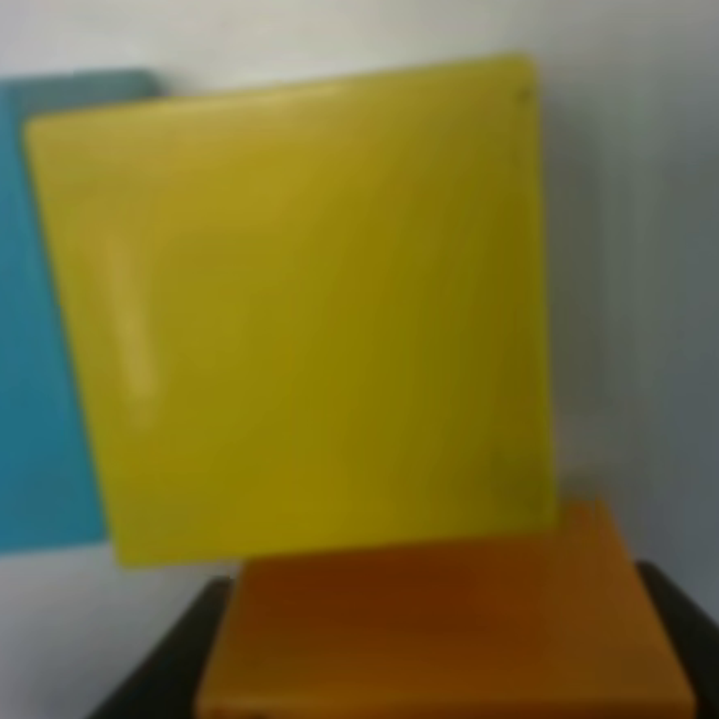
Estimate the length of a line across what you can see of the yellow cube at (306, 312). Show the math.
True size ≈ 4.2 cm
Opposite edges: (278, 88), (336, 548)
Size in the image = √((336 − 278)² + (548 − 88)²) = 464 px
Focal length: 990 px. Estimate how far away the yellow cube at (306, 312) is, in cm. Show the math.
Distance from the camera = focal length × true size ÷ size in the image = 990 × 4.2 ÷ 464 = 9.0 cm
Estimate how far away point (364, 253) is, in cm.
8.6
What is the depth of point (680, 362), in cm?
13.2
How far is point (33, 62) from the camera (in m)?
0.121
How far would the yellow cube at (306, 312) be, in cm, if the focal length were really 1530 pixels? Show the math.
Distance from the camera = focal length × true size ÷ size in the image = 1530 × 4.2 ÷ 464 = 13.8 cm
